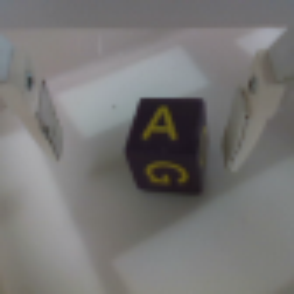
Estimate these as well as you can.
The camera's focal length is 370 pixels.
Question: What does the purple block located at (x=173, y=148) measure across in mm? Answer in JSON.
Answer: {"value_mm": 30}

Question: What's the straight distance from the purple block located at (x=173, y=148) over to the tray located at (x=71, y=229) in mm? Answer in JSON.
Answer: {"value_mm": 60}

